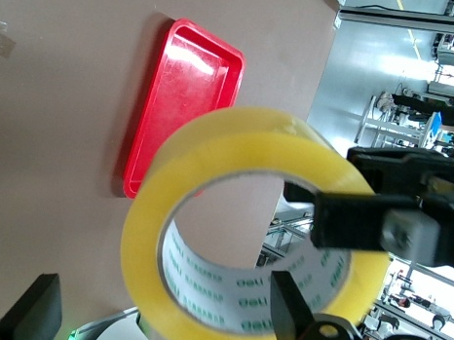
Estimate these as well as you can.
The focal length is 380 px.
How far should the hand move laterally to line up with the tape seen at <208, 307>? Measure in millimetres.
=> 21 mm right
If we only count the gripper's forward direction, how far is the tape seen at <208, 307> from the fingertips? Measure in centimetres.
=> ~5.9 cm
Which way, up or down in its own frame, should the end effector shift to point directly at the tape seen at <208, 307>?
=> down
